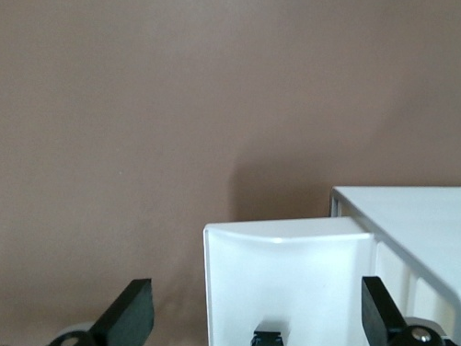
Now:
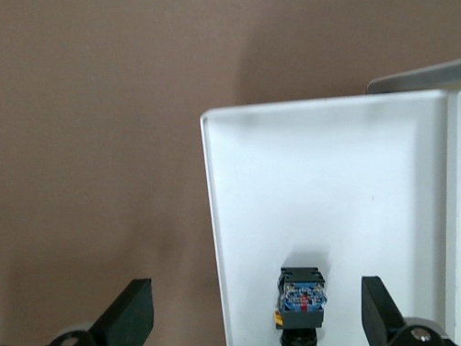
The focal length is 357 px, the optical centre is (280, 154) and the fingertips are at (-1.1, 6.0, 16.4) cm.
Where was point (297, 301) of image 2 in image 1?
out of view
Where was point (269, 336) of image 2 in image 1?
out of view
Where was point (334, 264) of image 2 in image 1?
[292, 330]
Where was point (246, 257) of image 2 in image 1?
[229, 322]
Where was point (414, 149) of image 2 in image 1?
[354, 261]
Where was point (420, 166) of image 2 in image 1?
[358, 269]
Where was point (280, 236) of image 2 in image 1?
[255, 309]
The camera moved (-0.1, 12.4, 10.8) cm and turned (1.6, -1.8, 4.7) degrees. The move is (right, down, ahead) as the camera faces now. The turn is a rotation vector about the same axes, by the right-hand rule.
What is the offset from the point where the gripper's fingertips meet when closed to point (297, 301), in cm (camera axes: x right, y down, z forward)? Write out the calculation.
Match in image 1: out of view, so can't triangulate
Depth by eye ≈ 27.5 cm
Right of the camera = (x − centre x) × depth ÷ focal length = (297 − 280) × 27.5 ÷ 357 = 1.3 cm
Down from the camera = (y − centre y) × depth ÷ focal length = (301 − 154) × 27.5 ÷ 357 = 11.3 cm
From the fingertips = (right, down, depth) − fingertips = (1.3, 11.3, 27.5) − (-1.1, 6.0, 16.4) = (2.4, 5.3, 11.1) cm
Between the fingers? no
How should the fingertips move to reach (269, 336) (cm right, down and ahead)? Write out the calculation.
Match in image 1: out of view, so can't triangulate
Depth by eye ≈ 31.0 cm
Right of the camera = (x − centre x) × depth ÷ focal length = (269 − 280) × 31.0 ÷ 357 = -1.0 cm
Down from the camera = (y − centre y) × depth ÷ focal length = (336 − 154) × 31.0 ÷ 357 = 15.8 cm
From the fingertips = (right, down, depth) − fingertips = (-1.0, 15.8, 31.0) − (-1.1, 6.0, 16.4) = (0.1, 9.8, 14.6) cm
Between the fingers? no
